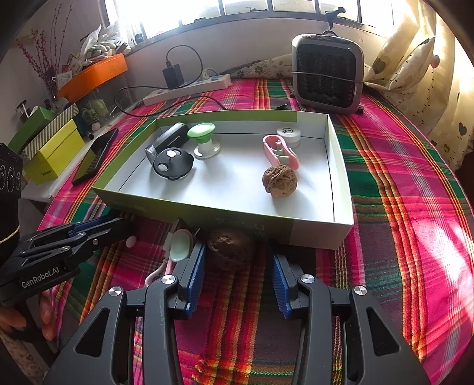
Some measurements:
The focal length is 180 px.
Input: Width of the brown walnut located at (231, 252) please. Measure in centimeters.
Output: 2.9 centimeters
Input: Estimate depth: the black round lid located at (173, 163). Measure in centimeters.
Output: 18.3 centimeters
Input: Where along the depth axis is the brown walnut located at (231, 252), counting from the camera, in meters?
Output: 0.105 meters
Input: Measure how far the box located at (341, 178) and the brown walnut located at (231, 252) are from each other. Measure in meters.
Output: 0.098 meters
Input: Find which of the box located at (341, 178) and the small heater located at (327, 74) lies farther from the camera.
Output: the small heater
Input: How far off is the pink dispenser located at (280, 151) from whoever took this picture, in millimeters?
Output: 172 millimeters
